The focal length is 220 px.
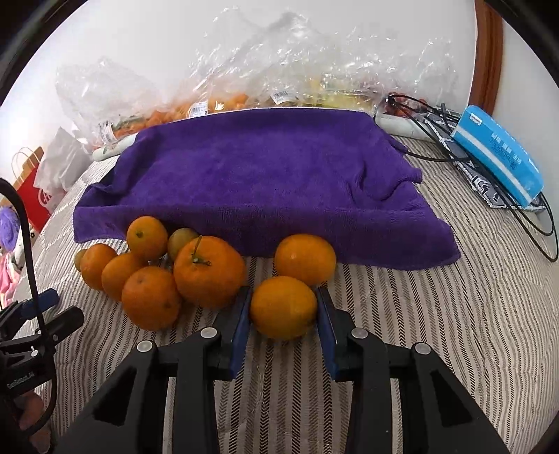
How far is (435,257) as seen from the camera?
12.8 cm

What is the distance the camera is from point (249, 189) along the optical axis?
0.194m

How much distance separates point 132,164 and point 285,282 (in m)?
0.268

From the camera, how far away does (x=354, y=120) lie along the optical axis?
23.9 cm

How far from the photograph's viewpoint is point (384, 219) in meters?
0.116

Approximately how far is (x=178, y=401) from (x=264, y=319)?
60 millimetres

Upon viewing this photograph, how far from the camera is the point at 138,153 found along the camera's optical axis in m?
0.239

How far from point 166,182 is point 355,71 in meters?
0.328

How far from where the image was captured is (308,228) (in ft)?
0.419

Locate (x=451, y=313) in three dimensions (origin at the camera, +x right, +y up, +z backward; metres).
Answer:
(0.115, -0.052, -0.108)

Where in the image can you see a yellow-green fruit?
[182,241]

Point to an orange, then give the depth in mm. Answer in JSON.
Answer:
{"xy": [283, 307], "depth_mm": 97}

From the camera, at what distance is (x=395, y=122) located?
0.258 m

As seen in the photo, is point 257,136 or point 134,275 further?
point 257,136

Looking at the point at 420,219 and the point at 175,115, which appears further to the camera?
the point at 175,115

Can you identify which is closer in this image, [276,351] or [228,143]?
[276,351]

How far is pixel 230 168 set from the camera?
22.0 centimetres

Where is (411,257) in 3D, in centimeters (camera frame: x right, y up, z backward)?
(8.8, -1.4, -12.9)

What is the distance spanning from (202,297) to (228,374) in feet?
0.168

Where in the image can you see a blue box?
(500,154)
